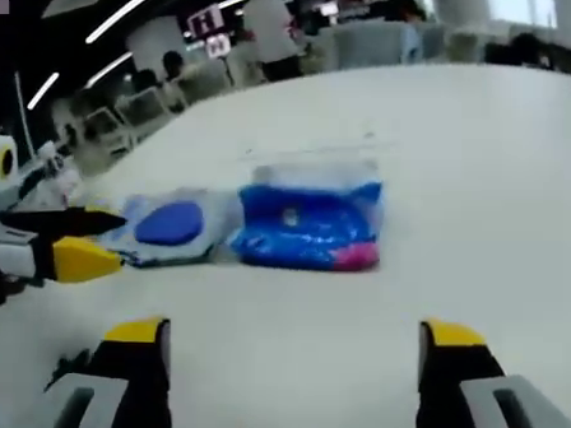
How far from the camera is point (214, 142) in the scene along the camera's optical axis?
0.543 metres

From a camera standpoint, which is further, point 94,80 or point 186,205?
point 94,80

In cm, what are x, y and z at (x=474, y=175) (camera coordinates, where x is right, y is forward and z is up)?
(21.2, 24.7, 4.2)

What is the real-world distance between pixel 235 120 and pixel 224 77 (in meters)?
1.778

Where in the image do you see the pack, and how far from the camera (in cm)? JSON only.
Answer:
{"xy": [310, 226], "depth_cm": 23.9}

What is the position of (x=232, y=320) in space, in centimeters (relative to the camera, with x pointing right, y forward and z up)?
(-4.2, 19.9, -8.4)

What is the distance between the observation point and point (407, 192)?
0.259 metres

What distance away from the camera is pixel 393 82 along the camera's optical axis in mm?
590

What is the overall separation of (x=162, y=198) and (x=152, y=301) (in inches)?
6.99

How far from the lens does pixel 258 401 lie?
0.466 feet

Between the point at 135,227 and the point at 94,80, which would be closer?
the point at 135,227

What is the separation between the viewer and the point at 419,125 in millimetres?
370

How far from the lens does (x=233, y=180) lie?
380mm

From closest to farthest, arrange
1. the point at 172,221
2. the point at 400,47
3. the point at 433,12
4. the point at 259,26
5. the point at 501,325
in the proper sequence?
1. the point at 501,325
2. the point at 172,221
3. the point at 400,47
4. the point at 259,26
5. the point at 433,12

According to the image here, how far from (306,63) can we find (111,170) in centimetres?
301.7

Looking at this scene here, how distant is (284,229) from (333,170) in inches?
2.78

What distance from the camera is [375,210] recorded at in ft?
0.699

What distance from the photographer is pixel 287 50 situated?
2.404 meters
